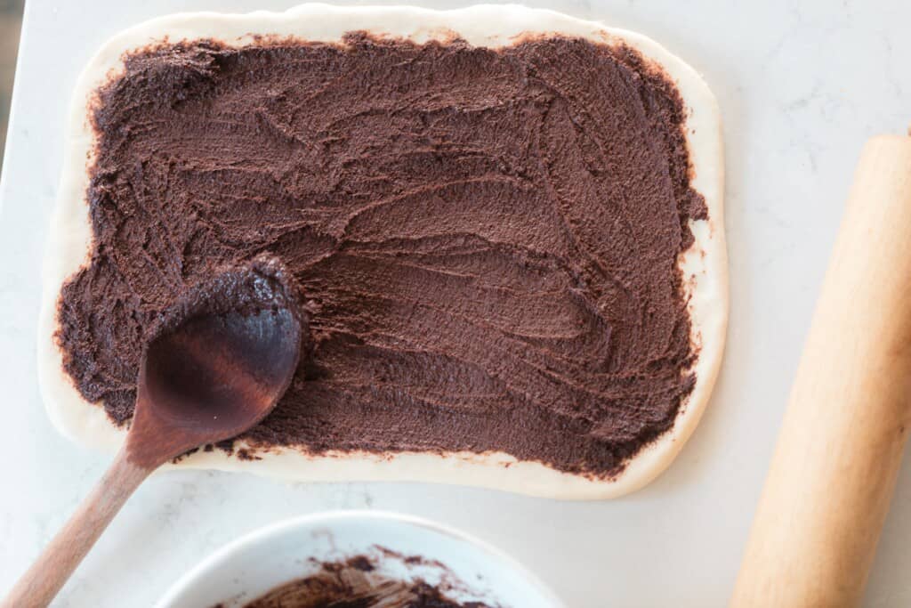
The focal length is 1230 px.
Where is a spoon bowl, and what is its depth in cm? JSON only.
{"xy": [213, 379], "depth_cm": 51.0}
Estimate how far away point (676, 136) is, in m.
0.53
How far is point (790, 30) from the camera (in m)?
0.55
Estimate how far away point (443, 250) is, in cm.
52.6
